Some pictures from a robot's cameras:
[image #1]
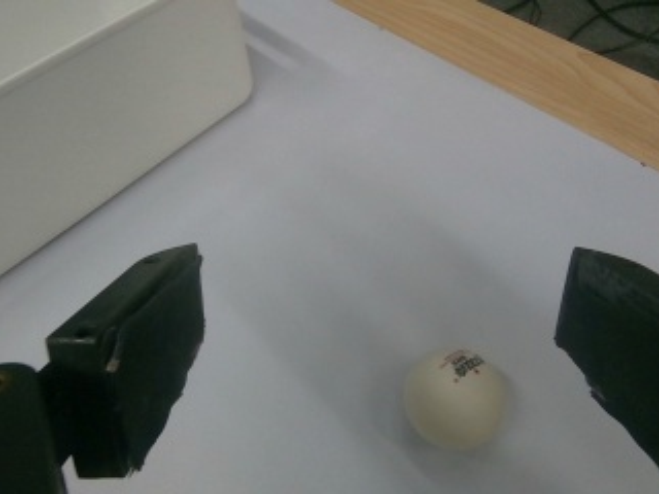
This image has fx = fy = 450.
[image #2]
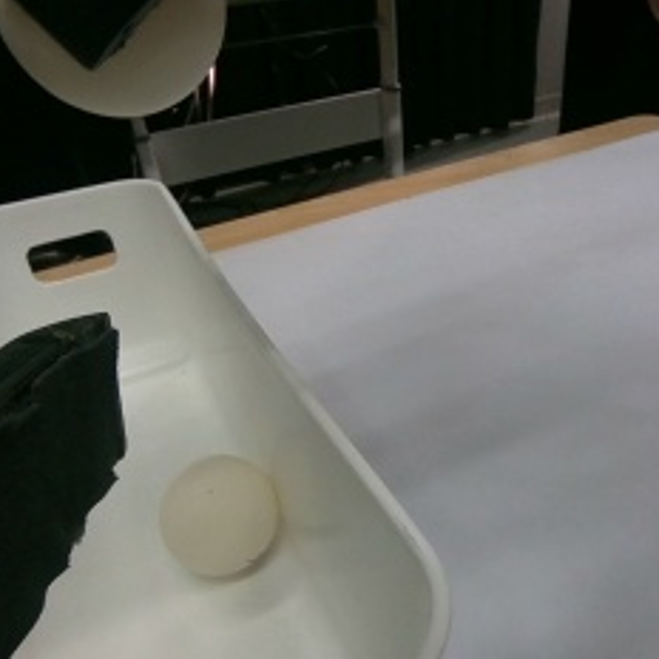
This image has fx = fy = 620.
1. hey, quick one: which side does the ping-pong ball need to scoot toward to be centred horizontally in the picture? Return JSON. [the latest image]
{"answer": "right"}
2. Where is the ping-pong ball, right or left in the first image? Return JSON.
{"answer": "right"}
